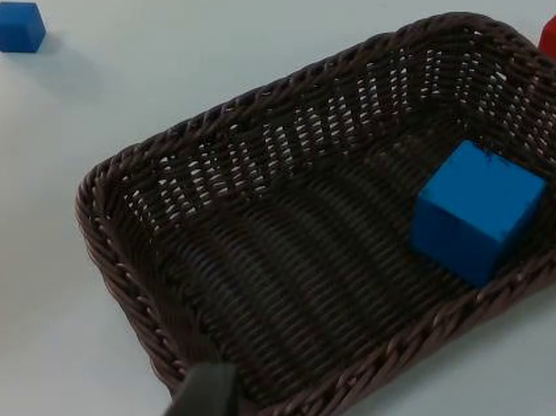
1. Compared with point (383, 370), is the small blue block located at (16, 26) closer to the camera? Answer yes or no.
No
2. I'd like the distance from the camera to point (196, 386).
Roughly 10.5 cm
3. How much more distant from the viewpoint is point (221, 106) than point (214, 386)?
Roughly 37.0 cm
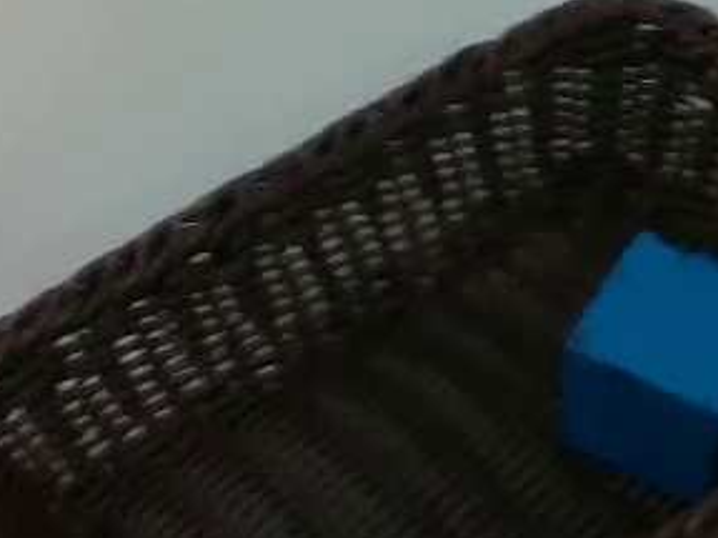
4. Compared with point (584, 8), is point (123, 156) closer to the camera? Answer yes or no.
No
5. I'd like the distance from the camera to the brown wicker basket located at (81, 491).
Roughly 46.9 cm
